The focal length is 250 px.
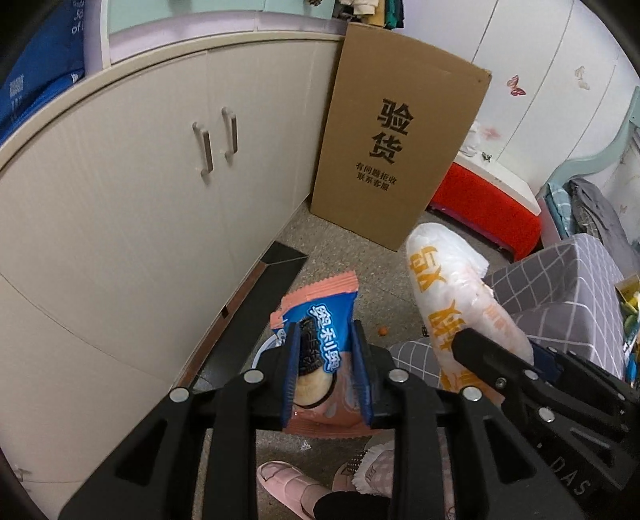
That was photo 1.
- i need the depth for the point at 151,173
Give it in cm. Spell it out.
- Twenty-six centimetres
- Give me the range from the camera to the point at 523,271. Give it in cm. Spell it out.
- Twenty-seven centimetres
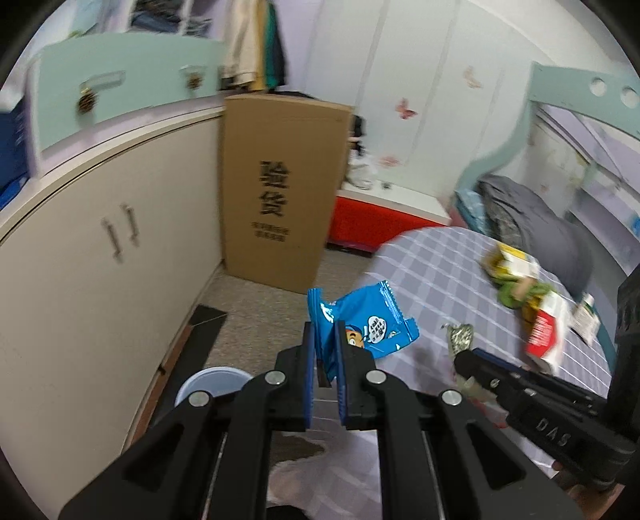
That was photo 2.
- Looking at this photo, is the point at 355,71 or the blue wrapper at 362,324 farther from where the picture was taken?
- The point at 355,71
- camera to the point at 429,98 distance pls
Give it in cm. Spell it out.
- One hundred seven centimetres
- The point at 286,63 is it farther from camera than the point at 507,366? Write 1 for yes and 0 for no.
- 1
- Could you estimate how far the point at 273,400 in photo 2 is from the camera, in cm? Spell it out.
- Seven centimetres
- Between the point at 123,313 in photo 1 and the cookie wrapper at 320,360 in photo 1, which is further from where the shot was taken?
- The point at 123,313 in photo 1
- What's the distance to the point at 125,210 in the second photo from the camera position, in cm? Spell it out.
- Forty-two centimetres
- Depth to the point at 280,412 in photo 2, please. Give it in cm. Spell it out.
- Seven centimetres
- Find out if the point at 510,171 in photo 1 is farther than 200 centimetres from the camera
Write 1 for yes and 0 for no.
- 0
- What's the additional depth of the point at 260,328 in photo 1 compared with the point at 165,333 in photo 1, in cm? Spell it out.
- Thirty-two centimetres
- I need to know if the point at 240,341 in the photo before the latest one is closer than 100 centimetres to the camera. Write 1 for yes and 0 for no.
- 1
